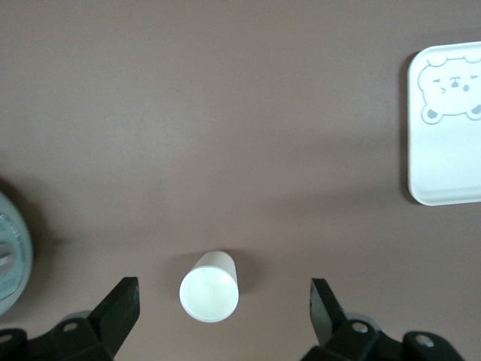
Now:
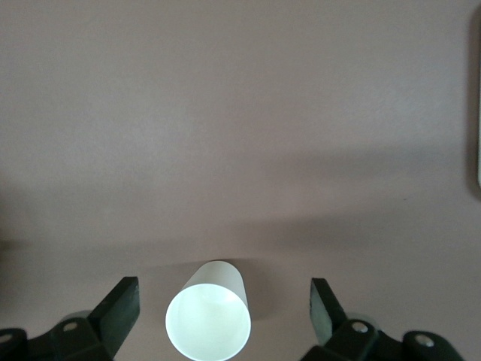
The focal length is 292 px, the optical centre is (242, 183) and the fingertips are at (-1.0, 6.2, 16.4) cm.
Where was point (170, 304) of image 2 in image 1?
[182, 283]
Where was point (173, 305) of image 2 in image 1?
[185, 282]
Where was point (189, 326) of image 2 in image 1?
[196, 298]
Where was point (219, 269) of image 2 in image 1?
[217, 257]
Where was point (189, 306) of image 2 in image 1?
[195, 283]
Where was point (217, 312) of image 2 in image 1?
[215, 287]
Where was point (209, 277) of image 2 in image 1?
[209, 262]
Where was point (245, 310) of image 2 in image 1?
[235, 286]
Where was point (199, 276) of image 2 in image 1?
[202, 262]
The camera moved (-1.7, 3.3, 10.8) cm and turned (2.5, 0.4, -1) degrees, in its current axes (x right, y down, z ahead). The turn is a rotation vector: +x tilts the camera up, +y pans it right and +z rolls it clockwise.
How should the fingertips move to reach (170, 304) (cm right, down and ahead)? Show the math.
Same point in image 1: (182, 283)
Lens distortion: small, but the shift is too small to rely on once the turn is undone
Depth ≈ 26.4 cm
Right of the camera = (x - centre x) * depth / focal length = (170 - 242) * 26.4 / 292 = -6.5 cm
Down from the camera = (y - centre y) * depth / focal length = (304 - 183) * 26.4 / 292 = 10.9 cm
From the fingertips = (right, down, depth) - fingertips = (-6.5, 10.9, 26.4) - (-1.0, 6.2, 16.4) = (-5.5, 4.7, 10.0) cm
Is that point where the fingertips would close? no
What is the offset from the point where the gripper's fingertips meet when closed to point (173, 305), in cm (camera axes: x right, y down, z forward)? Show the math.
Same point in image 1: (185, 282)
Lens distortion: small
Corrected for the turn = (185, 282) rotated by (-2.5, -0.4, 1) degrees = (180, 296)
Disparity in y = 296 - 305 = -9 px, too small to triangulate
Depth ≈ 27.2 cm
Right of the camera = (x - centre x) * depth / focal length = (173 - 242) * 27.2 / 292 = -6.4 cm
Down from the camera = (y - centre y) * depth / focal length = (305 - 183) * 27.2 / 292 = 11.4 cm
From the fingertips = (right, down, depth) - fingertips = (-6.4, 11.4, 27.2) - (-1.0, 6.2, 16.4) = (-5.4, 5.2, 10.8) cm
Is that point where the fingertips would close? no
